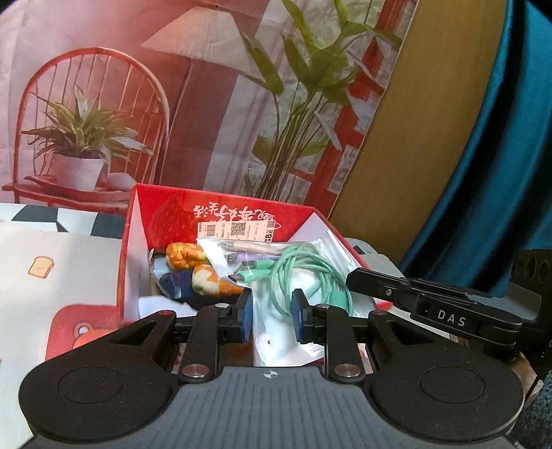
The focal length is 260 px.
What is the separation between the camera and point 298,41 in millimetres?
453

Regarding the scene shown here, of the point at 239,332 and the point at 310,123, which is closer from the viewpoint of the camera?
the point at 239,332

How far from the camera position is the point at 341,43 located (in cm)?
47.6

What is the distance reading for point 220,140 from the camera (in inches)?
21.34

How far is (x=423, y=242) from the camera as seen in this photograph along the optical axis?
0.688 metres

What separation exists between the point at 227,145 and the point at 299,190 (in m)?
0.233

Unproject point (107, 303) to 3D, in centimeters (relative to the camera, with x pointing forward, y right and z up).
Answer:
(27.4, -21.1, -9.0)

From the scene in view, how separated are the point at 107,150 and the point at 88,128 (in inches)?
2.81

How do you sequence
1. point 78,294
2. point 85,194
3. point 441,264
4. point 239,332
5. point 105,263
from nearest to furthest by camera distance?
point 239,332
point 78,294
point 105,263
point 85,194
point 441,264

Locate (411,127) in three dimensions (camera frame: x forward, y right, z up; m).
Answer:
(0.600, 0.383, 0.290)

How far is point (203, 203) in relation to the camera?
13.94 inches

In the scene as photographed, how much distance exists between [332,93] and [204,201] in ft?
1.399

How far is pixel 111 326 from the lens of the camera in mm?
251

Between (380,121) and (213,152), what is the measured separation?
1.478 ft

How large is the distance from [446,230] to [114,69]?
36.79 inches

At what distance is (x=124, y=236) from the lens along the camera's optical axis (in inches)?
8.61

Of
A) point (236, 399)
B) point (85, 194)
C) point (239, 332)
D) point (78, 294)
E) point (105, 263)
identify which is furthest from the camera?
point (85, 194)

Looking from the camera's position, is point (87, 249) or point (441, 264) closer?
point (87, 249)

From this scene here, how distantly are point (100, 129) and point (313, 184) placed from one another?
547mm

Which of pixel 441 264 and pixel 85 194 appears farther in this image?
pixel 441 264

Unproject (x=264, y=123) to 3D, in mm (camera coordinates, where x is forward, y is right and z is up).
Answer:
(551, -20, 248)

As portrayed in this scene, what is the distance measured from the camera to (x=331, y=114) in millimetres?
582

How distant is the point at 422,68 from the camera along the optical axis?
0.513 metres
